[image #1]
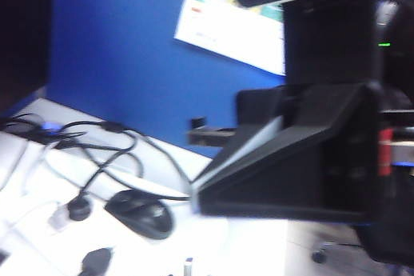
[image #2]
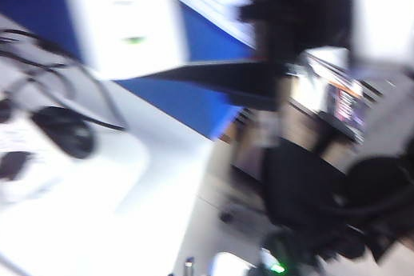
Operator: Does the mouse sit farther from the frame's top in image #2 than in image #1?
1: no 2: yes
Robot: 1
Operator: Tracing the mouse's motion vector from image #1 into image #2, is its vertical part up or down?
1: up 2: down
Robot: 1
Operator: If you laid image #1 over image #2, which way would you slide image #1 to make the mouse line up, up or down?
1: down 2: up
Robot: 2
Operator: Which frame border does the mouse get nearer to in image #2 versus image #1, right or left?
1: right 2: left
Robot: 2
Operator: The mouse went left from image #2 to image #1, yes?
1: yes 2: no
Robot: 2
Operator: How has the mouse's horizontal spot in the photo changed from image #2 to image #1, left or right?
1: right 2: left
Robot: 1
